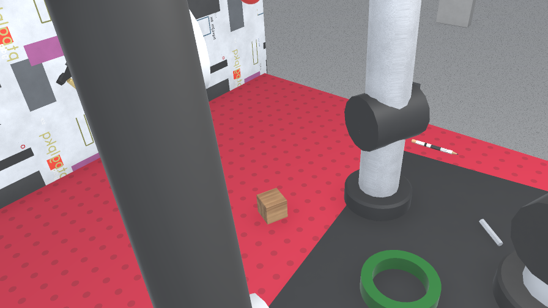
Where along the depth axis is the pencil at (433,146), counting from the camera? (in m)
0.888
Where along the depth axis is the block at (272,205), counting from the camera? (in m)
0.713
Where along the depth axis is point (339,261), counting from the camera? (in m)
0.654
Where along the depth axis is point (117,269), counting from the camera? (in m)
0.666
Where along the depth axis is point (59,16), counting from the camera? (in m)
0.239
